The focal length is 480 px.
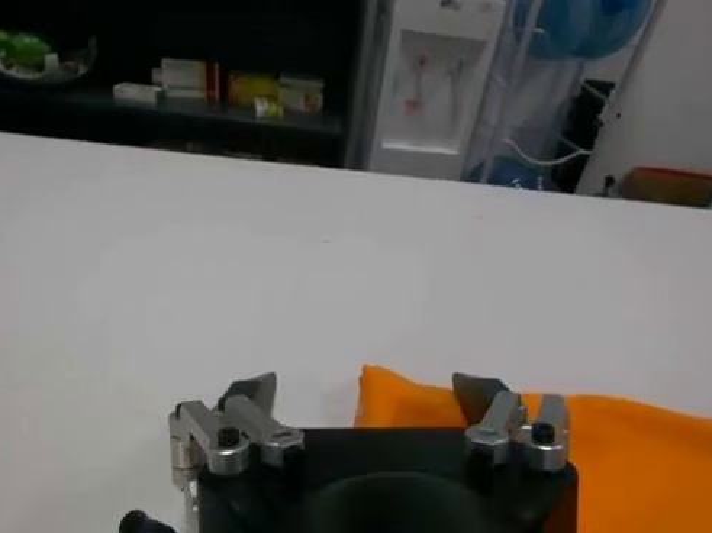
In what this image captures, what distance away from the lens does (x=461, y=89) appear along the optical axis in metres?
1.373

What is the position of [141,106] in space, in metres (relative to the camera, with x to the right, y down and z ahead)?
(-0.641, -0.477, 1.407)

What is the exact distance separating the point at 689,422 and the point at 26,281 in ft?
1.127

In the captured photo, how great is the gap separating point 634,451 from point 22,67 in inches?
66.40

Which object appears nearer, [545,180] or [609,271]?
[609,271]

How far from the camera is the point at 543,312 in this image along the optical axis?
29.8 centimetres

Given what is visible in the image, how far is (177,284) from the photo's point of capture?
0.887 ft

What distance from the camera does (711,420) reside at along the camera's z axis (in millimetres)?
226

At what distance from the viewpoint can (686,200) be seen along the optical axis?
1.944 meters

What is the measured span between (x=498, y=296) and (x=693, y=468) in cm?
13.2

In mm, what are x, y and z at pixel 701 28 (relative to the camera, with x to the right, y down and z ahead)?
(1209, -834, 1680)

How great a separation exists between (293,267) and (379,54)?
1.212 m

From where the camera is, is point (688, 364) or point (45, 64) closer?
point (688, 364)

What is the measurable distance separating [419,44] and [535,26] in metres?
0.361

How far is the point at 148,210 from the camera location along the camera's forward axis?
329 millimetres

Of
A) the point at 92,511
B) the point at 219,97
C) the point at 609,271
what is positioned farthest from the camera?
the point at 219,97

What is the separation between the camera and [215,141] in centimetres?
163.1

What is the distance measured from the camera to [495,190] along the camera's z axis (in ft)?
1.435

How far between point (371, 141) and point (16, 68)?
3.417ft

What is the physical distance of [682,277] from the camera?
35.7 cm

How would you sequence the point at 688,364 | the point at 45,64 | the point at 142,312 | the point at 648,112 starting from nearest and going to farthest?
the point at 142,312, the point at 688,364, the point at 45,64, the point at 648,112

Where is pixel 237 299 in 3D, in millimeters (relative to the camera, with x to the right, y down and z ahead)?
(-67, 18, 268)

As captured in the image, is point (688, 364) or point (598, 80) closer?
point (688, 364)
